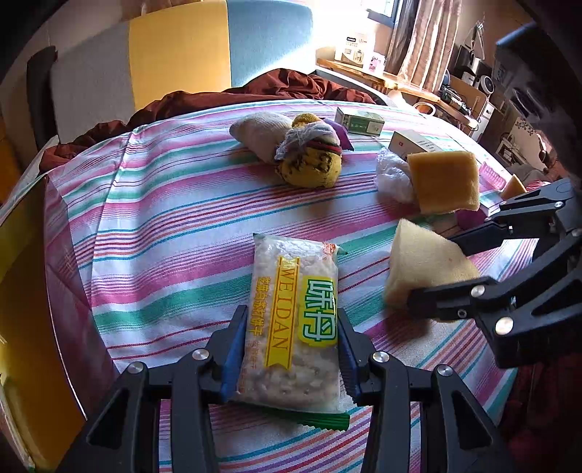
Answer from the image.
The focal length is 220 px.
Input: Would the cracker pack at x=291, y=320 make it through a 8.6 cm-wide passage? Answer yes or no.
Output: Yes
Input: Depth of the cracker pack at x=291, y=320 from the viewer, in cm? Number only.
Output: 10.3
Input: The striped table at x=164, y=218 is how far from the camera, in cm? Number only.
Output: 16.3
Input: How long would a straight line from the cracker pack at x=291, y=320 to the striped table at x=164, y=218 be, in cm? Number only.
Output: 13.5
